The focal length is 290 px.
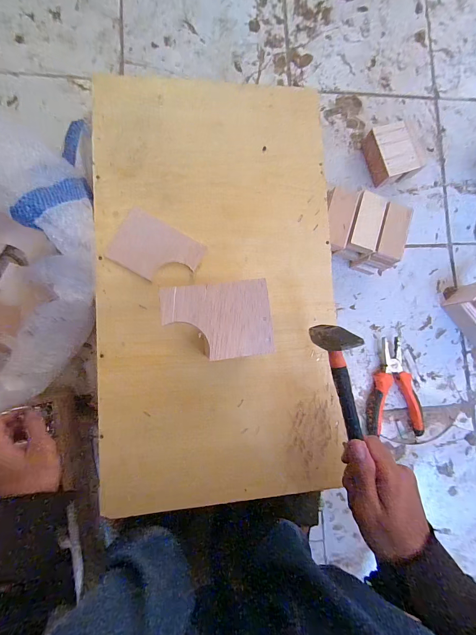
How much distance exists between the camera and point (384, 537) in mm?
259

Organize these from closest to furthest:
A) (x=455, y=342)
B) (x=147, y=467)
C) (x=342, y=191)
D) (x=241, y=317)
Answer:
(x=241, y=317) → (x=147, y=467) → (x=342, y=191) → (x=455, y=342)

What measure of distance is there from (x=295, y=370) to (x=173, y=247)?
0.217m

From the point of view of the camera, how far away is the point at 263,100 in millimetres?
400

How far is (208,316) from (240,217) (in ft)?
0.573

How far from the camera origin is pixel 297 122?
404 millimetres

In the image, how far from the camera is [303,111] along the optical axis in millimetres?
406

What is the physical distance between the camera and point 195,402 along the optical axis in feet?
1.184

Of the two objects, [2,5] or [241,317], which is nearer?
[241,317]

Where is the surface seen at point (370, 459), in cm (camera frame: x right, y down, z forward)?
(12.6, 13.5, 28.0)

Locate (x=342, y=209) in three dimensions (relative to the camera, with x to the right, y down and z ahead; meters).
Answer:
(0.164, -0.169, 0.462)

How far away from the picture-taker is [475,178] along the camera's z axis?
58.1 cm

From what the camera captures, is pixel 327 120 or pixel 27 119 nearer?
pixel 27 119

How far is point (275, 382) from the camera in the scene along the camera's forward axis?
365 millimetres

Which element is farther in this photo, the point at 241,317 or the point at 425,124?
the point at 425,124

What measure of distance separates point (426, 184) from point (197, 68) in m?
0.480

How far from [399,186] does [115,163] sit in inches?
19.95

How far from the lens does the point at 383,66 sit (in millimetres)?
583

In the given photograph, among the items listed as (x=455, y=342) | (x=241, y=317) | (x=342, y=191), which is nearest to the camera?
(x=241, y=317)

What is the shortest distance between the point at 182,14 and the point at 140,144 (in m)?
0.371

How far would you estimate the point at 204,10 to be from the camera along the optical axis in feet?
1.777

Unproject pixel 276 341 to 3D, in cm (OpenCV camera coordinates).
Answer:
(4.8, 3.0, 36.9)

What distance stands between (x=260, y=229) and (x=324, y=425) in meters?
0.265
